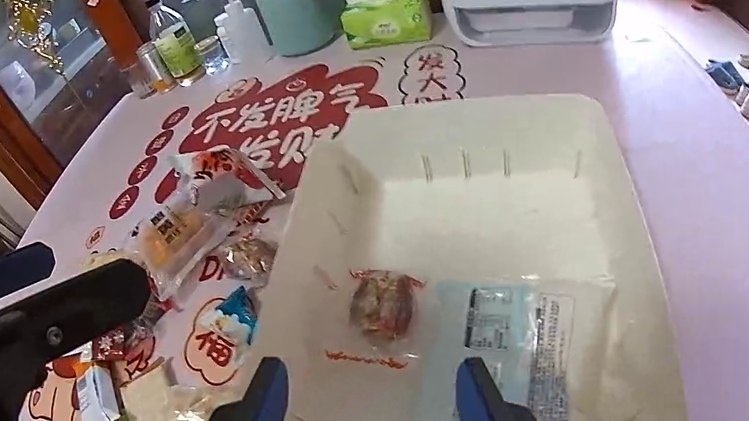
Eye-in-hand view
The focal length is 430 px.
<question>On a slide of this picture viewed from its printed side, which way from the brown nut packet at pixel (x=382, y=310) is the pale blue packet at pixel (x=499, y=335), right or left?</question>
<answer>right</answer>
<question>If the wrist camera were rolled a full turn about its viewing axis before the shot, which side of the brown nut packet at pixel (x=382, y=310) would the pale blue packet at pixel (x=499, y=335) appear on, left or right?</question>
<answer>right</answer>
